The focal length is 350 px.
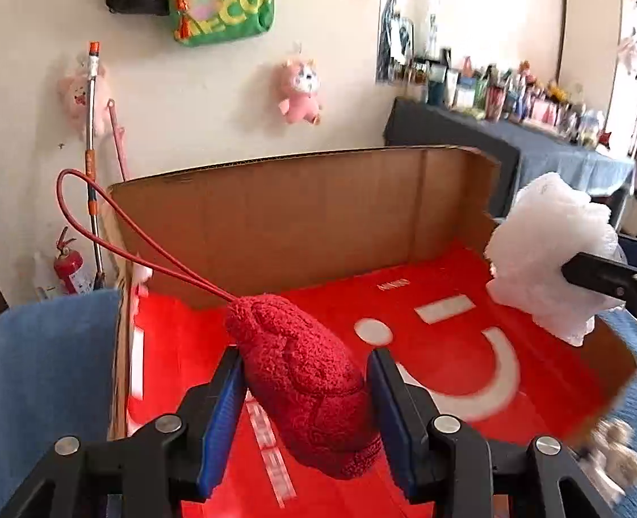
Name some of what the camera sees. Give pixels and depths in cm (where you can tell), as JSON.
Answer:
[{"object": "open cardboard box", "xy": [286, 212], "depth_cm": 29.4}, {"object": "small blurred toy", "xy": [615, 456]}, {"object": "white mesh bath pouf", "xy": [541, 257]}, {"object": "red fuzzy plush", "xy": [309, 388], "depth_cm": 9.8}]

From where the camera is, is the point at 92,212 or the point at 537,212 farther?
the point at 92,212

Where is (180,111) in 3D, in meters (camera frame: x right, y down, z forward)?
(-0.461, -0.504, 1.048)

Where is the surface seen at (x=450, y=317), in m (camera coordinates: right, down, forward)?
(0.127, 0.055, 0.317)

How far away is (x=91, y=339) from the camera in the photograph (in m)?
0.27

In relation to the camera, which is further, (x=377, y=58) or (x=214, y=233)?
(x=377, y=58)

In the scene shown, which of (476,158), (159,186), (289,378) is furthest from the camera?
(476,158)

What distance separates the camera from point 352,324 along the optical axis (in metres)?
0.30

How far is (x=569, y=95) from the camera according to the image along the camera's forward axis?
4.646 feet

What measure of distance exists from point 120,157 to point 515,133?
4.386ft

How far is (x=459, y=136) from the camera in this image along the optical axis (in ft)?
3.39

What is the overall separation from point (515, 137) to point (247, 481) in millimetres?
1161

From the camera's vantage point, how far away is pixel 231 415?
88 millimetres

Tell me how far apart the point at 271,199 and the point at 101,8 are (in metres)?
1.08

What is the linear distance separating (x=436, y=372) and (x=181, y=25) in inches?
40.89

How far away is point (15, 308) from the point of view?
0.925 feet

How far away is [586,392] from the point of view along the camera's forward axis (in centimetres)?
22.2

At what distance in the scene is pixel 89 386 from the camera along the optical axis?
9.00 inches
